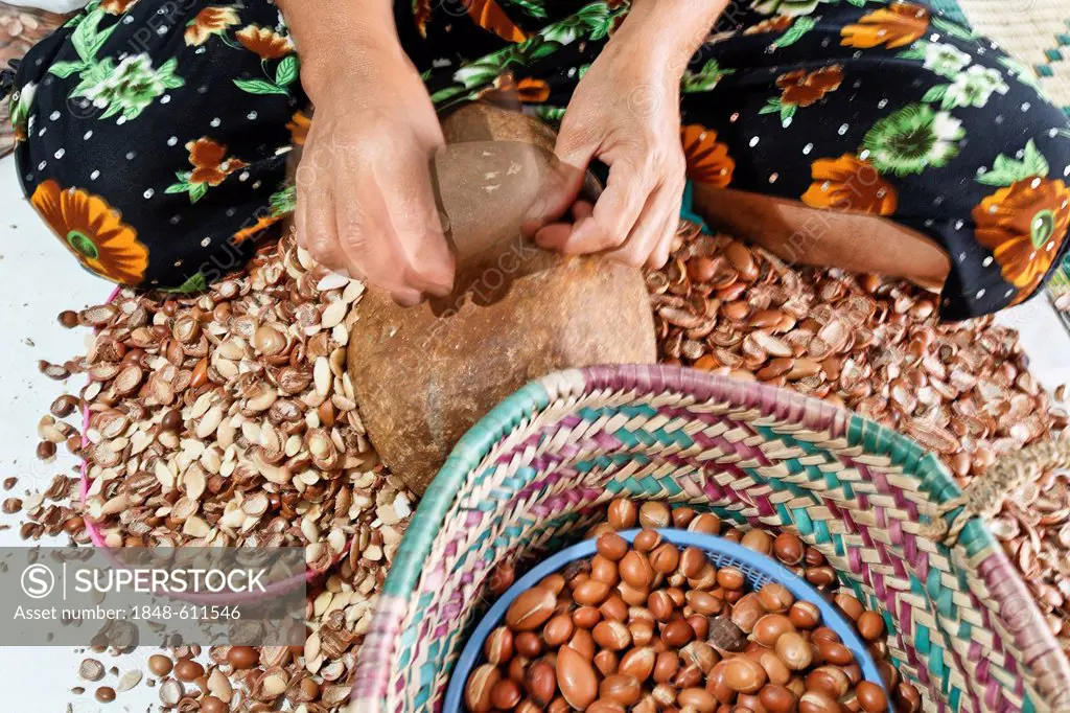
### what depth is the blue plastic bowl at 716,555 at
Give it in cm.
52.3

